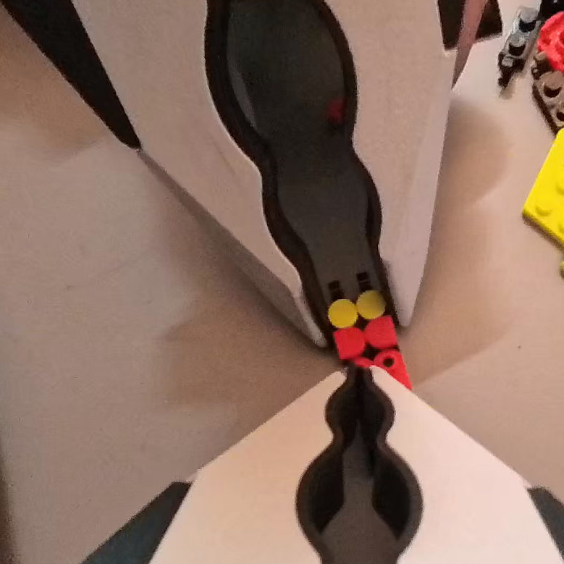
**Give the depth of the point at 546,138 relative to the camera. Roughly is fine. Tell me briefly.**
17 cm.

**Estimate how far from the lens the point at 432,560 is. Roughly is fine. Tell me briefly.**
Somewhere near 7 cm.

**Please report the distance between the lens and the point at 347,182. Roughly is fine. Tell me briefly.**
Estimated at 18 cm.

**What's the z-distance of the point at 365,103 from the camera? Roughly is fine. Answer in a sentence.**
That's 13 cm.

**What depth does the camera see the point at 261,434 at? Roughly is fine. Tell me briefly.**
Looks like 11 cm.

